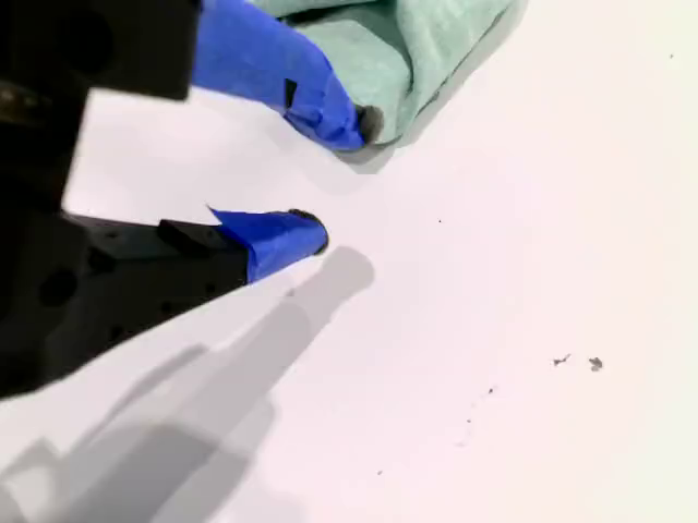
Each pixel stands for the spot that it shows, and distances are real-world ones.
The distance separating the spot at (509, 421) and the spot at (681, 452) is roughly 3.3 centimeters.
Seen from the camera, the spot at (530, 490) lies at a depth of 10.2 centimeters.
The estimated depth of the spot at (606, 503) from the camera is 9.7 centimeters.
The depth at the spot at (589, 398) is 11.0 centimeters.
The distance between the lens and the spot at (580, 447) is 10.4 centimeters.
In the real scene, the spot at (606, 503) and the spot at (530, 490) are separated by 1.4 centimeters, point to point.
